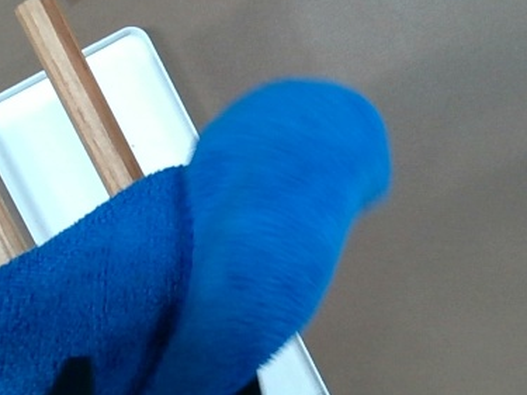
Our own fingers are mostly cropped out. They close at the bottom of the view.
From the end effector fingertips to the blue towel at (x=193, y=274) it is 4.4 centimeters.
